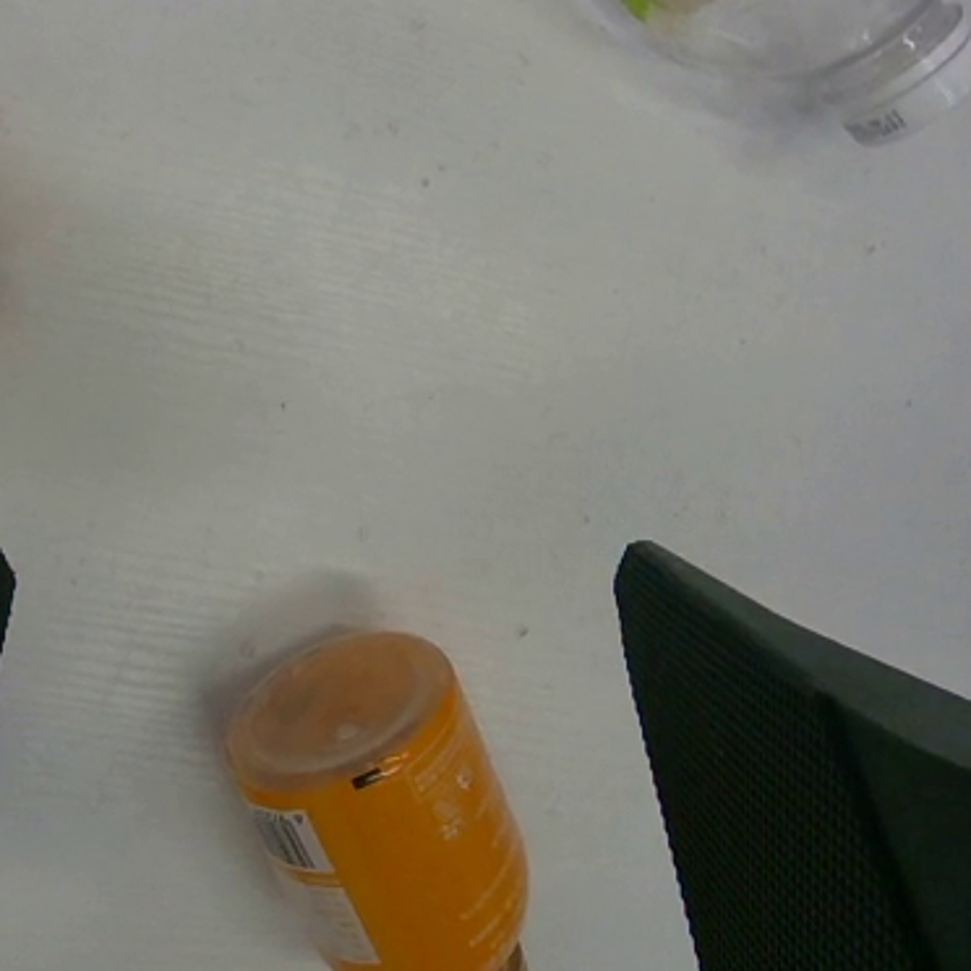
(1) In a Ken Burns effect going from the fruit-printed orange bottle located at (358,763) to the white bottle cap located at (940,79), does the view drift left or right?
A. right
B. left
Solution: A
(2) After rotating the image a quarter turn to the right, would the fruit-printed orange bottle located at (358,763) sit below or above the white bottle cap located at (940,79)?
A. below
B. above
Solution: B
